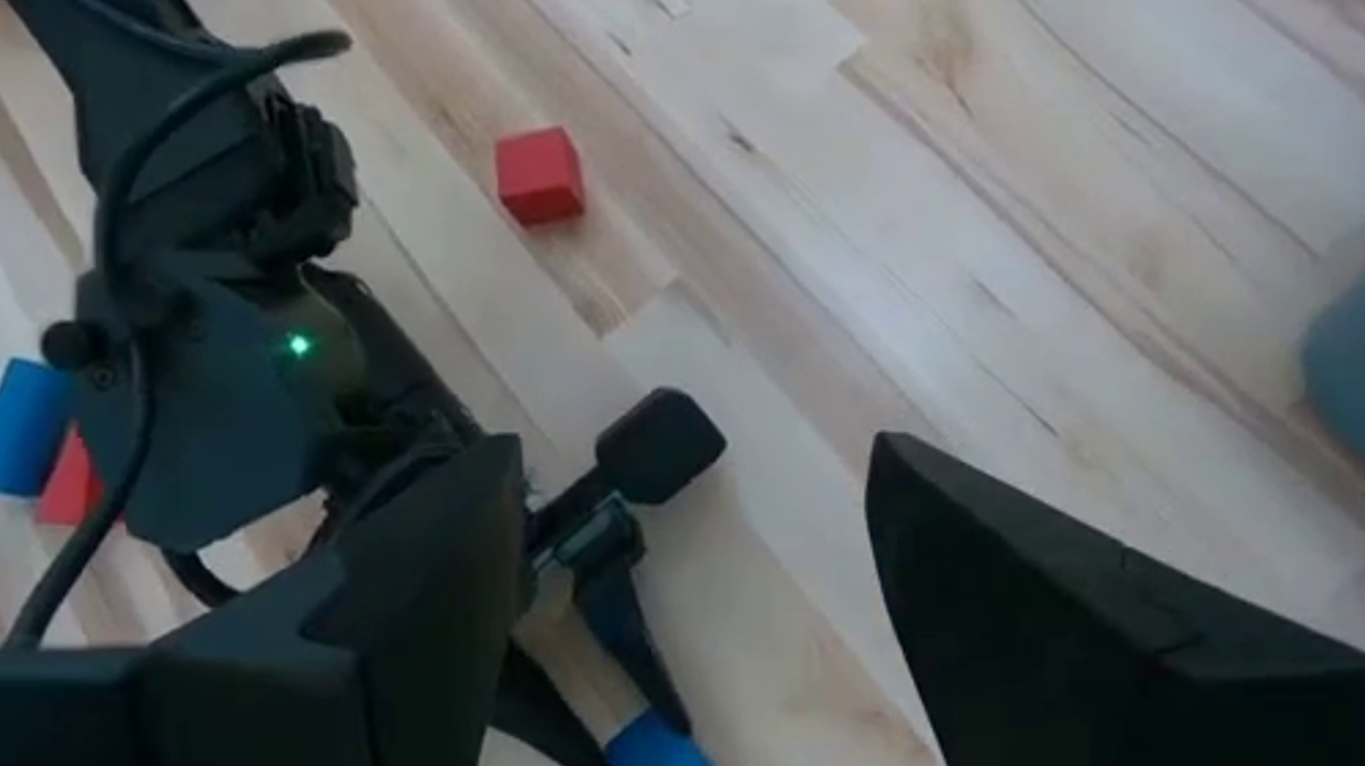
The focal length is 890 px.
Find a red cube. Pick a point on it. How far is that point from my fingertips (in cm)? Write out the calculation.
Where the fingertips would meet: pixel (702, 475), depth: about 10.9 cm
Red cube: pixel (540, 173), depth: about 37.5 cm
Forward = object depth - fingertip depth = 37.5 - 10.9 = 26.6 cm
Right of the fingertips: about -4.3 cm
Down from the fingertips: about -8.1 cm
Total distance = sqrt(forward^2 + right^2 + down^2) = sqrt(26.6^2 + (-4.3)^2 + (-8.1)^2) = 28.1 cm
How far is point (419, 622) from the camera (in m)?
0.07
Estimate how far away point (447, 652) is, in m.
0.07
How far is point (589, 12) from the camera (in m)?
0.43
